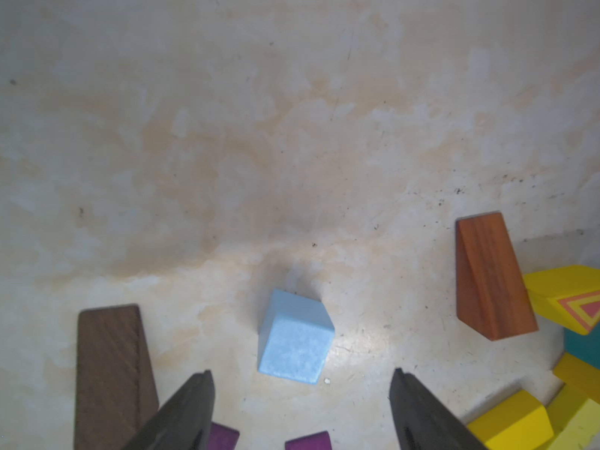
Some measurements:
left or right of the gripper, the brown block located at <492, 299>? right
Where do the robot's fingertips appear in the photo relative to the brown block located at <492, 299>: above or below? below
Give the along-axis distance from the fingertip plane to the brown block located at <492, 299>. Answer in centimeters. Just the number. 4.8
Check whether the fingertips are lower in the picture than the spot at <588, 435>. no
